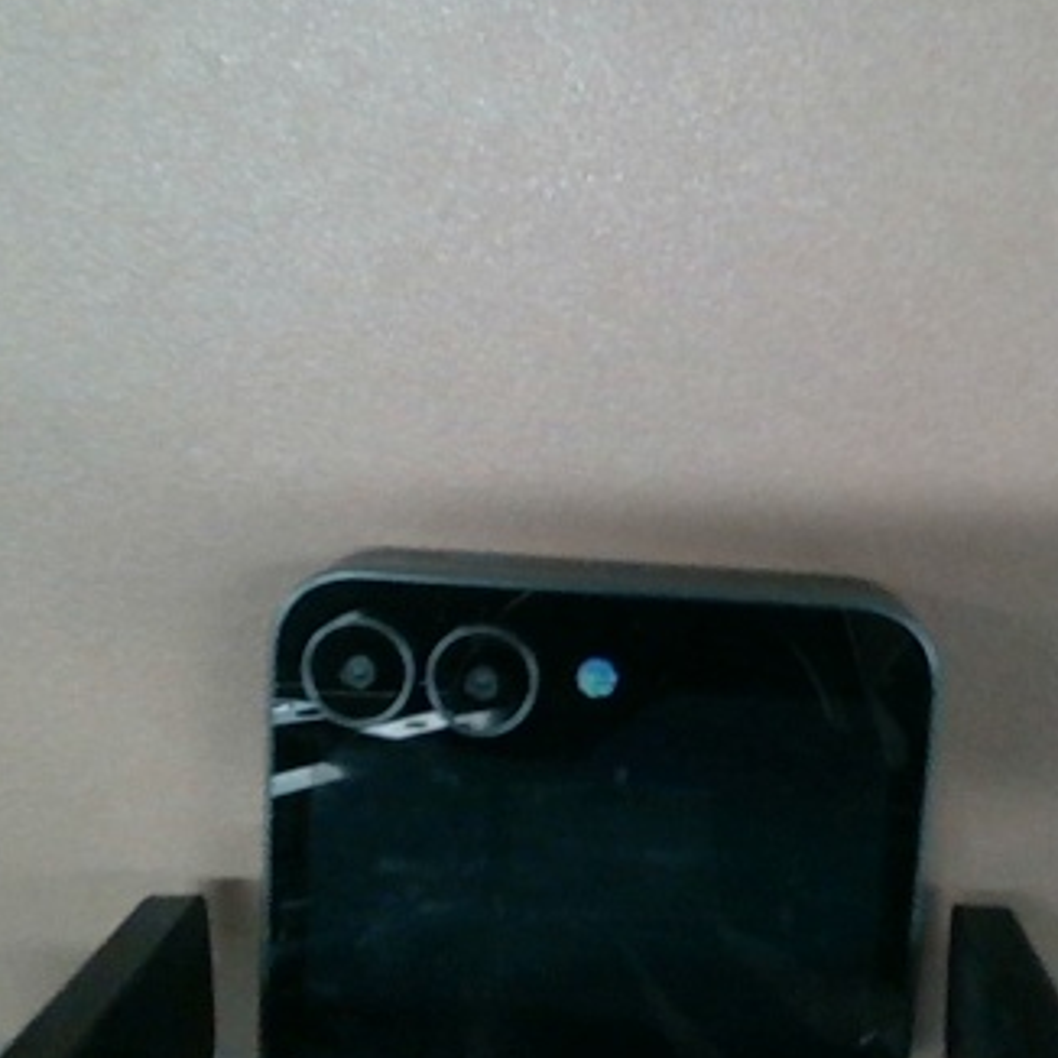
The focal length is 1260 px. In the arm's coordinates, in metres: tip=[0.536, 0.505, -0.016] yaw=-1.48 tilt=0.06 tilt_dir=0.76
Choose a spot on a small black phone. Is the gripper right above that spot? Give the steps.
Small black phone: pixel (592, 894)
Spot straight below the gripper: (590, 936)
Offset right in the picture ≈ 0.004 m
Offset up in the picture ≈ 0.017 m
Picture right, in the arm's axes = (cos(yaw), sin(yaw)) = (cos(-1.48), sin(-1.48)) = (0.091, -0.996)
Picture up, in the arm's axes = (-sin(yaw), cos(yaw)) = (0.996, 0.091)
Move = offset right * picture right + offset up * picture up = 0.004 * (0.091, -0.996) + 0.017 * (0.996, 0.091) = (0.017, -0.002) m
Goal = tip + move = (0.536, 0.505) + (0.017, -0.002) = (0.553, 0.503) m
Length of the move = sqrt(0.017^2 + (-0.002)^2) = 0.017 m
Lined up (within 0.02 m)? 0.017 < 0.02, so yes
